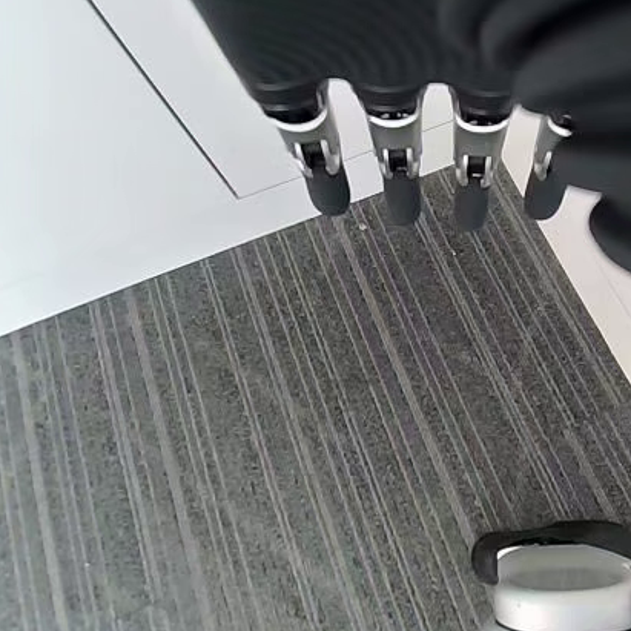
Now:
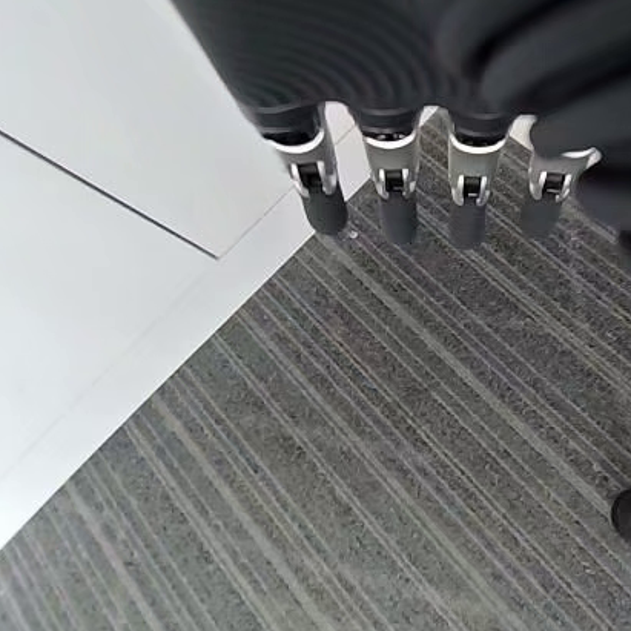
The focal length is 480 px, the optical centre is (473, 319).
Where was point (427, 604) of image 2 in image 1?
[287, 563]
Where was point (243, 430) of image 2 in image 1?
[193, 351]
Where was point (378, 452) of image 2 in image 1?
[302, 417]
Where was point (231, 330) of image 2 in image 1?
[220, 262]
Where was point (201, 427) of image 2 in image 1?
[157, 333]
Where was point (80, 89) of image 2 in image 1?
[197, 39]
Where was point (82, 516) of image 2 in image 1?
[15, 367]
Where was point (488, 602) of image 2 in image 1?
[340, 581]
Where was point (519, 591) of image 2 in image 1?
[369, 582]
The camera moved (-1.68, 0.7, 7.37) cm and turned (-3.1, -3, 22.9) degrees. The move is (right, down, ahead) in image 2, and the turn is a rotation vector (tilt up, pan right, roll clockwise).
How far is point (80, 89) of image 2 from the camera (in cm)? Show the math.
Same point in image 1: (197, 39)
Lens distortion: small
With the camera's turn undone = (197, 39) rotated by (3.1, 3, -22.9) degrees = (132, 140)
Shift in x = 132 - 80 = 52 px
Pixels from centre = 132 - 473 = -341 px
Depth = (focal length × move right - pixels from centre × move ahead) / shift = (480 × (-1.68) - (-341) × 7.37) / 52 = (-806.4 - (-2513.17)) / 52 = 1706.77 / 52 = 32.8 cm
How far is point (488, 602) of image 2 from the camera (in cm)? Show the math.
Same point in image 1: (340, 581)
Lens distortion: small
With the camera's turn undone = (340, 581) rotated by (3.1, 3, -22.9) degrees = (472, 572)
Shift in y = 572 - 602 = -30 px
Pixels from centre = 572 - 319 = 253 px
Depth = (focal length × move down - pixels from centre × move ahead) / shift = (480 × 0.7 - 253 × 7.37) / (-30) = (336 - 1864.61) / (-30) = -1528.61 / (-30) = 51.0 cm
